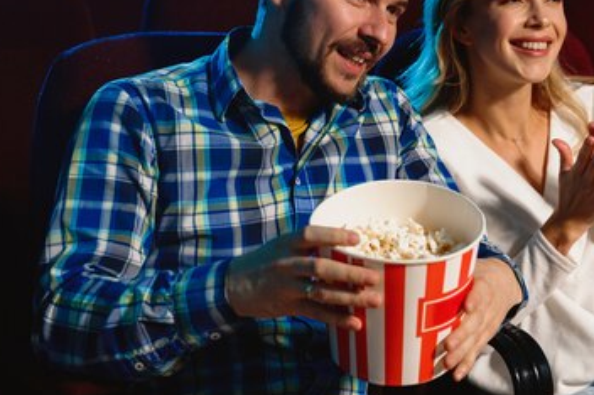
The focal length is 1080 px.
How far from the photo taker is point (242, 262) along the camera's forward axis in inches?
44.8

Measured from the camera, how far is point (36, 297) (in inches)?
49.3

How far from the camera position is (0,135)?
2.06 m

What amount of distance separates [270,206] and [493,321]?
1.00ft

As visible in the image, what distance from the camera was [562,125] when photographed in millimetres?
1693

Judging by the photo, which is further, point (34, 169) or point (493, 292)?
point (34, 169)

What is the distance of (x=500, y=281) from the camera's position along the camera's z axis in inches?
50.3

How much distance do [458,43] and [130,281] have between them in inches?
28.3

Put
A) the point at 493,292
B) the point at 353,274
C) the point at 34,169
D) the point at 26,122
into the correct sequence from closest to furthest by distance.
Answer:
the point at 353,274, the point at 493,292, the point at 34,169, the point at 26,122

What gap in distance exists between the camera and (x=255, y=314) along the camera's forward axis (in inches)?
44.6

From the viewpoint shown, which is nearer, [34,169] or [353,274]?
[353,274]

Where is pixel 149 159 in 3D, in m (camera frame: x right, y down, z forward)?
(-0.18, -0.05, 1.30)

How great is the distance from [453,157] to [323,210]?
0.52 m

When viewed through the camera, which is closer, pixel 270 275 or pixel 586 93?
pixel 270 275

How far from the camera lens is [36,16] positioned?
86.9 inches

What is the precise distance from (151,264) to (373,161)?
0.33m

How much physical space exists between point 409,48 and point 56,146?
2.14ft

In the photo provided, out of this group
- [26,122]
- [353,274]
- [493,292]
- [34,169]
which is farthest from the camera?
[26,122]

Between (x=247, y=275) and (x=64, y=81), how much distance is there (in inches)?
20.7

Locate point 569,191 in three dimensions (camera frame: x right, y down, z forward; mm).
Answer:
(368, -8, 1447)

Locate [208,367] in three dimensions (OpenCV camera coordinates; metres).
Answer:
(-0.10, 0.20, 1.27)

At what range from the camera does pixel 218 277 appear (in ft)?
3.78

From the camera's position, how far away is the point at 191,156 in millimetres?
1322
